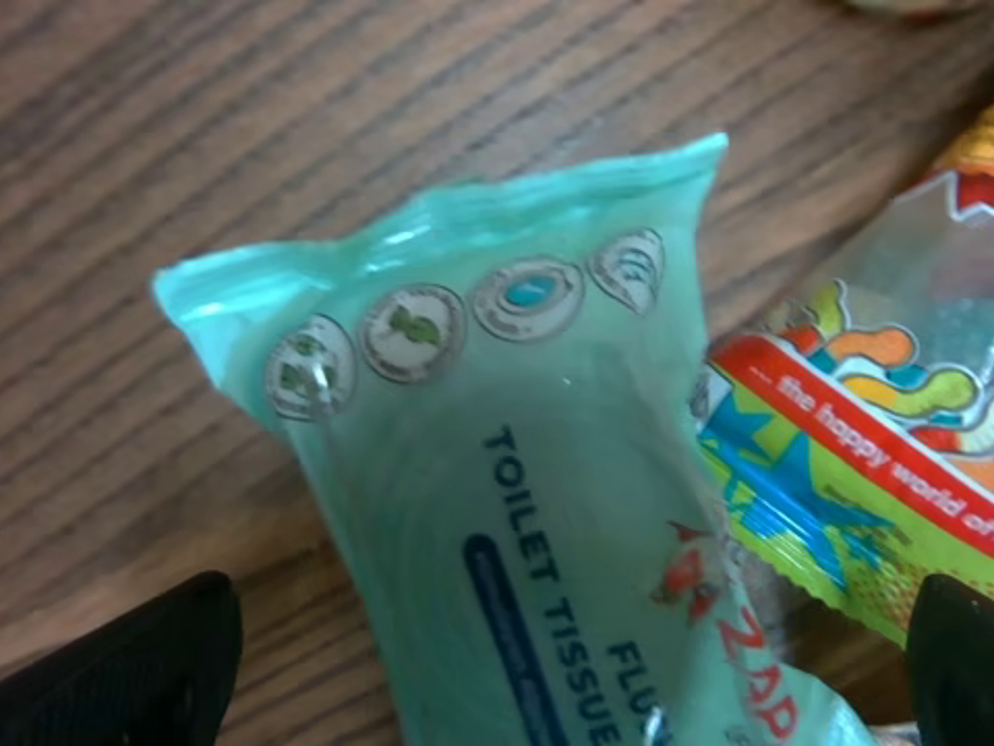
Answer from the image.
Determine, in the wrist camera frame, whether the TCP must shift up or down to point straight at the packet at column 966, row 407. Answer: up
How deep is the packet at column 966, row 407 relative to the fingertips, in the gripper's pointing direction (cm)? Answer: about 1.5 centimeters
I need to center on the packet at column 966, row 407. Shift left or right? Answer: right
